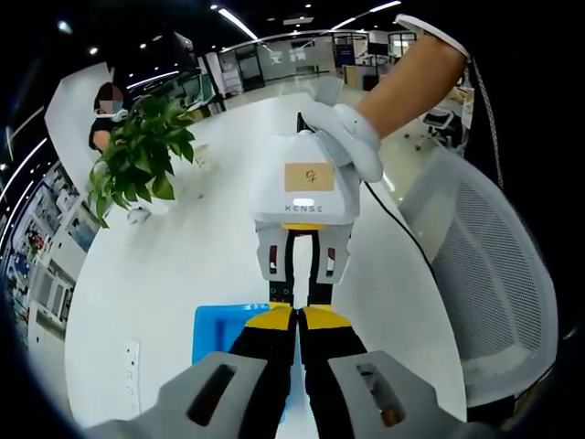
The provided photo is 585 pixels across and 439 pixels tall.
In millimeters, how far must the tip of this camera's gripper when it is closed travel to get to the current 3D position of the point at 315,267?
58

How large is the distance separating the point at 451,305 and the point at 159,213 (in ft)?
2.55

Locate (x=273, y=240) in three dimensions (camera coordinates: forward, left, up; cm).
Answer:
(16.8, 2.0, -1.6)

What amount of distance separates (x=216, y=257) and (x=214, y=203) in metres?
0.18

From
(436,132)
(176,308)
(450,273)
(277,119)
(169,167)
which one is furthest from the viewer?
(436,132)

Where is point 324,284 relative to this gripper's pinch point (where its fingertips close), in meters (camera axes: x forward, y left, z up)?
(0.051, -0.022, 0.001)

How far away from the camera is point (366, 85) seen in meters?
3.50

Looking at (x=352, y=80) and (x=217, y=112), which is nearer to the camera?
(x=217, y=112)

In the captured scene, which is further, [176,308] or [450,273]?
[176,308]

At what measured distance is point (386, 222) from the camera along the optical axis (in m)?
0.35

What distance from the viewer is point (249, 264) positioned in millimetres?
338

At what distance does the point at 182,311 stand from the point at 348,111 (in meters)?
0.39

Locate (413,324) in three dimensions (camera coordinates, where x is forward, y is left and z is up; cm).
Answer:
(21.6, -17.2, -15.1)

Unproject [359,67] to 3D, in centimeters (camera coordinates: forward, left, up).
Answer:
(326.4, -147.8, 359.0)

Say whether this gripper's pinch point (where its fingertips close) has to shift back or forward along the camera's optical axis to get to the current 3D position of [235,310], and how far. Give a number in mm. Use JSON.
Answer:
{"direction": "forward", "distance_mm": 120}

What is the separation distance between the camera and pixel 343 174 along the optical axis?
0.11 meters

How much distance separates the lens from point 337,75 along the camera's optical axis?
14.076ft

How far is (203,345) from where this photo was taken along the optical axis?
21.2cm

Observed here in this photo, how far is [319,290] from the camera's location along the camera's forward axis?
16.7 centimetres

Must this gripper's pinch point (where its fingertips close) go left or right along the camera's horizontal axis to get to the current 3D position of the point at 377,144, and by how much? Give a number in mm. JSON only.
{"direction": "right", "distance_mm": 45}

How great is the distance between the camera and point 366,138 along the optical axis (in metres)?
0.10

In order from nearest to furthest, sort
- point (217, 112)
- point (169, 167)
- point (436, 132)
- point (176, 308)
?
point (176, 308), point (169, 167), point (217, 112), point (436, 132)

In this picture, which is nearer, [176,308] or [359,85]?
[176,308]

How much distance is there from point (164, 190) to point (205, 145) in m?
0.26

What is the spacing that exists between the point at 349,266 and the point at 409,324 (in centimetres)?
13.8

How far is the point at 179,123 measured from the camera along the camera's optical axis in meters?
0.38

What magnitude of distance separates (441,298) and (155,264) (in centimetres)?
59.0
